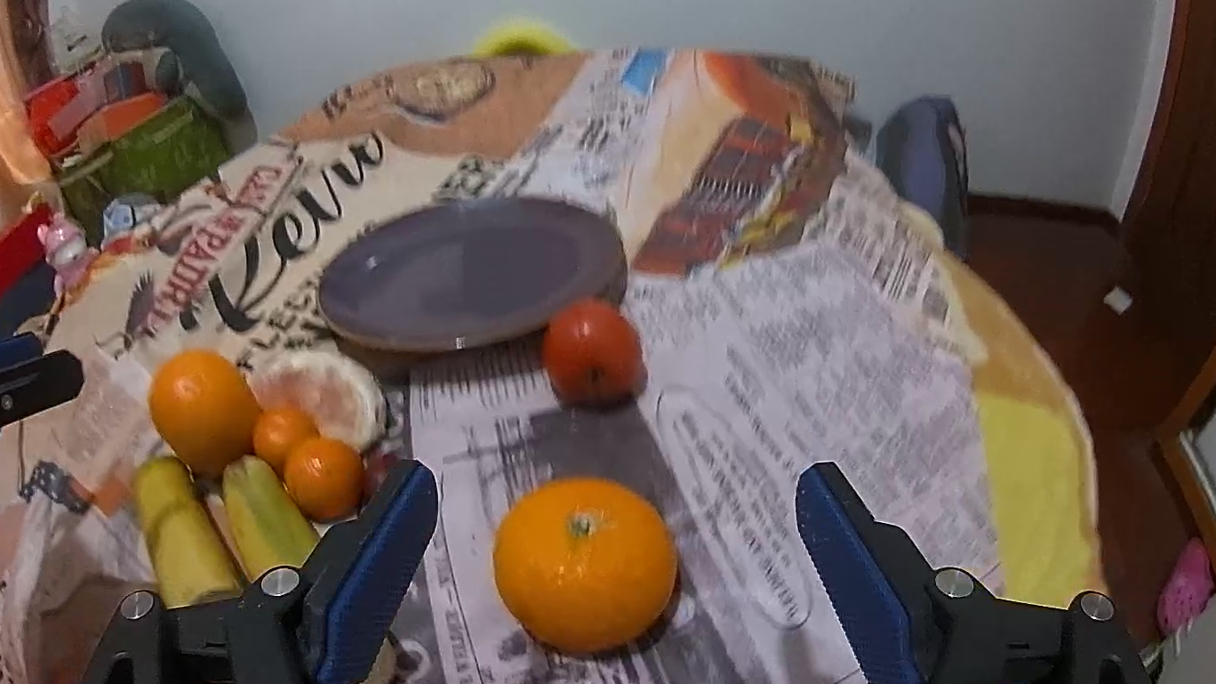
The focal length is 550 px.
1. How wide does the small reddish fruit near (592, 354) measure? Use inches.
1.8 in.
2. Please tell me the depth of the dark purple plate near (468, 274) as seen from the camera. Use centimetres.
34.6 cm.
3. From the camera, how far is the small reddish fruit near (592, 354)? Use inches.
9.8 in.
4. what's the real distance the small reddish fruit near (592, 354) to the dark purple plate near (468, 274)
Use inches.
5.4 in.
